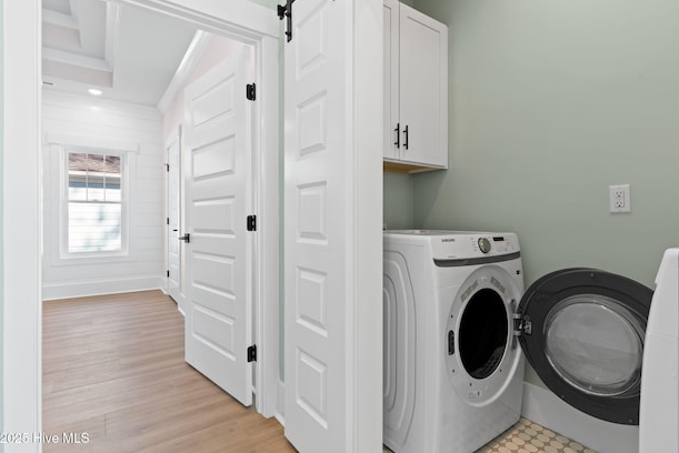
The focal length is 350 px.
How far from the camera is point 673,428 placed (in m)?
0.69

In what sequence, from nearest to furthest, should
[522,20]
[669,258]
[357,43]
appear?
[669,258]
[357,43]
[522,20]

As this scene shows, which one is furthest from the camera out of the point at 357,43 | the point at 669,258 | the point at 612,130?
the point at 612,130

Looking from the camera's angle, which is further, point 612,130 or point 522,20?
point 522,20

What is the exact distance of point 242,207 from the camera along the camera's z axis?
2.04m

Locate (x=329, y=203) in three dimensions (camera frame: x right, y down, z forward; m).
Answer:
(-0.04, -0.09, 1.41)

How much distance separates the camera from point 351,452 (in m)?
1.30

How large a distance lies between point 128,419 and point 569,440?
2264mm

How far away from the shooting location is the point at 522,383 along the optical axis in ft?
6.09

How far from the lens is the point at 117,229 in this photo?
5335 millimetres

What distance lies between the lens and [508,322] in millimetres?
1713

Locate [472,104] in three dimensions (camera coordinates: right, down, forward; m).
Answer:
(0.80, -0.73, 2.11)

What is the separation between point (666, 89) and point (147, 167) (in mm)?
5871

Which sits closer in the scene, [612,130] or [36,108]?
[36,108]

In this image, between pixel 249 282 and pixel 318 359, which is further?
pixel 249 282

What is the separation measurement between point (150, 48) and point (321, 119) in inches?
128

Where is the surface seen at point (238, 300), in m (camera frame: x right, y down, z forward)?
(-0.59, 0.43, 2.09)

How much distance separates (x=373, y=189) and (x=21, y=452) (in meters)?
1.61

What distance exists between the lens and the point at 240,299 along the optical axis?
6.78 ft

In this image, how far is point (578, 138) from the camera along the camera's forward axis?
1.69m

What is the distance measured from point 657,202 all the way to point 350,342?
1.40 m

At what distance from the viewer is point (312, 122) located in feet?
4.98

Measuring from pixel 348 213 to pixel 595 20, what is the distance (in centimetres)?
151
